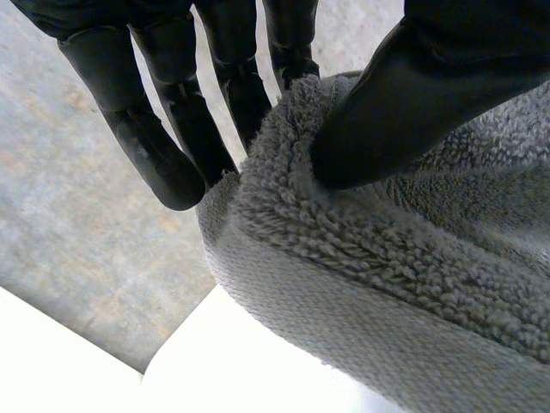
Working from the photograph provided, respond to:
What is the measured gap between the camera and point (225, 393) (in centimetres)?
40.8

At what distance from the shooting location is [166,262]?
641 mm

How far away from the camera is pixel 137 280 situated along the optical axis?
0.631 m

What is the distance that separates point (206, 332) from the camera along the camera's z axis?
56.1cm

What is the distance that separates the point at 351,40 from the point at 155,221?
0.526 metres

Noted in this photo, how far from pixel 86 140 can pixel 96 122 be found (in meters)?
0.035

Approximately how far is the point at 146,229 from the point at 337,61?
495 millimetres

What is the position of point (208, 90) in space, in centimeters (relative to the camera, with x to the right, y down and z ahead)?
(-12.3, -21.6, 61.5)

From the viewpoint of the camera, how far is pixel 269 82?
2.115ft

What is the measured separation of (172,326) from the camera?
2.178ft

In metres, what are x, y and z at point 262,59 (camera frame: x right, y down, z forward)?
(-0.025, -0.281, 0.633)

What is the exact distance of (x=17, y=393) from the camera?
16.11 inches

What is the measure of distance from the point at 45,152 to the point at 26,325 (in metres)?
0.277

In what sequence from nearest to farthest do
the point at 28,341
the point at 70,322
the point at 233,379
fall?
the point at 233,379, the point at 28,341, the point at 70,322

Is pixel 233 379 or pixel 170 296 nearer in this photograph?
pixel 233 379

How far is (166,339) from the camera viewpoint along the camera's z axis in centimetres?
66.5

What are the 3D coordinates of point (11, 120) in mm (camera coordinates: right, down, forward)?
(-422, -141, 534)

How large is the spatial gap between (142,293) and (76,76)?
0.396 meters

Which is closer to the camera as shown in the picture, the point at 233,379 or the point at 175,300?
the point at 233,379

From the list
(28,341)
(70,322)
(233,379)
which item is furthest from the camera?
(70,322)

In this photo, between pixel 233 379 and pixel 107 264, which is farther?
pixel 107 264

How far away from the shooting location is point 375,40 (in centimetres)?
69.1

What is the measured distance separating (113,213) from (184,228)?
0.417 ft
